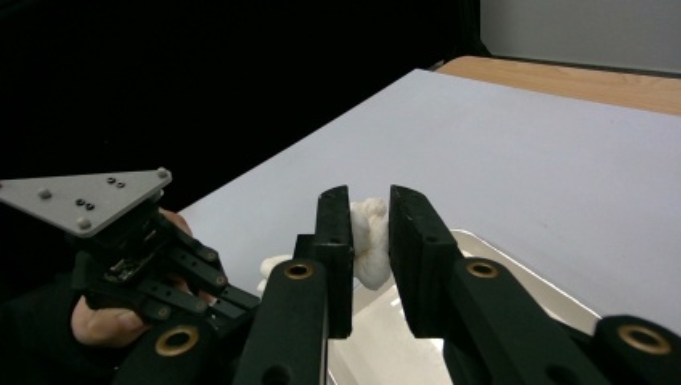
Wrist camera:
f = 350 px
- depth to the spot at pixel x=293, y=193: 45.7cm
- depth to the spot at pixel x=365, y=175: 42.6cm
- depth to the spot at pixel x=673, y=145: 29.0cm
